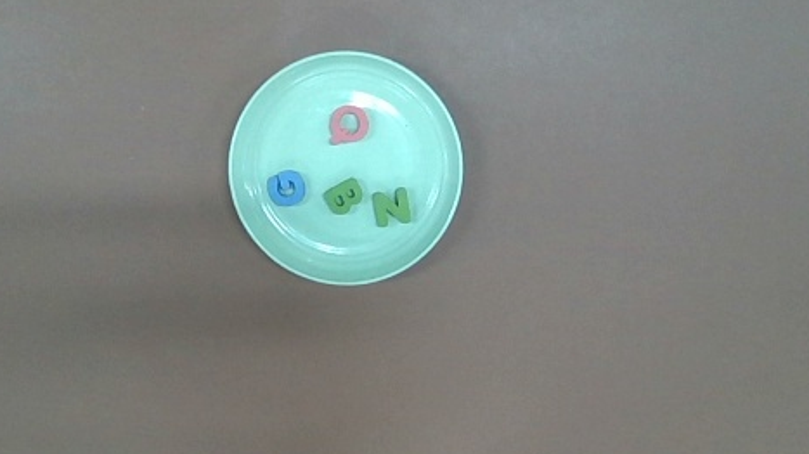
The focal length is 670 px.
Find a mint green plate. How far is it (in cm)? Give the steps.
Pixel: (347, 160)
Opposite edges: (345, 52), (345, 285)
Size in the image = 285 - 52 = 233 px
Physical size ≈ 19.8 cm
Depth = focal length * physical size / size in the image = 670 * 19.8 / 233 = 56.9 cm
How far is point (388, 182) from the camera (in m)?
0.589
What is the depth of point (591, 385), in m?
0.622
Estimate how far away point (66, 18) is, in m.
0.573
